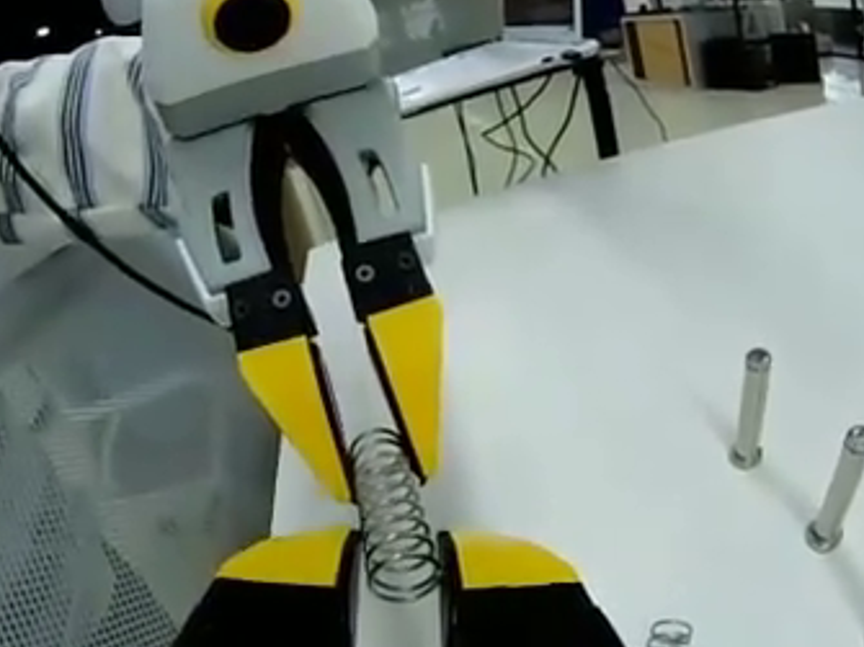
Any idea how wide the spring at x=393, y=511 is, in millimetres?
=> 15 millimeters
